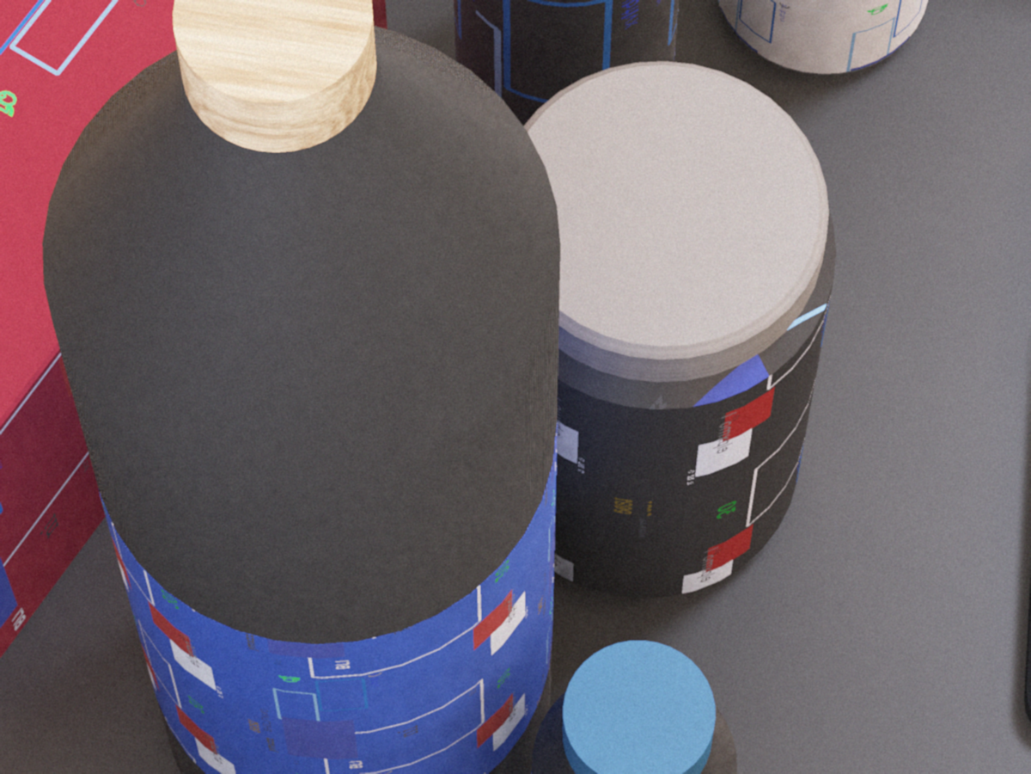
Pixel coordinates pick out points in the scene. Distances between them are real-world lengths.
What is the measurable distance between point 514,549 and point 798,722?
168 mm

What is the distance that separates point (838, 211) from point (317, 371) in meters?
0.32

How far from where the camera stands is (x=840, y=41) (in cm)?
87.9

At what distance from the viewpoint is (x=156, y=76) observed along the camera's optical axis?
59.6 centimetres

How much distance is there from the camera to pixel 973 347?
0.87 metres

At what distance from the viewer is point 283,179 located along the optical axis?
1.855 ft

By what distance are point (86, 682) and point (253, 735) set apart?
0.368 ft

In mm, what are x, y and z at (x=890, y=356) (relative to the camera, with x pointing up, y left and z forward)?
(7, -89, 869)

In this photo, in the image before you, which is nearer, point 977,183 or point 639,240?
point 639,240

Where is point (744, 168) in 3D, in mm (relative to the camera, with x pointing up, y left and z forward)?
(44, -46, 738)

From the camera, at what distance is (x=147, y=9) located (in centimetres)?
79.8

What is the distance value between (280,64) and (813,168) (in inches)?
8.42

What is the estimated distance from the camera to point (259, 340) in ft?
1.92

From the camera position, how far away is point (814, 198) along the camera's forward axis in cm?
73.5

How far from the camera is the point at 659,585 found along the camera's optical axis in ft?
2.73

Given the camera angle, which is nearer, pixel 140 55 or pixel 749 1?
pixel 140 55

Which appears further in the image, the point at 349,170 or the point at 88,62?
the point at 88,62

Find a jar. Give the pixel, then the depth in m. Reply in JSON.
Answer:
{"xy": [680, 322], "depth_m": 0.724}
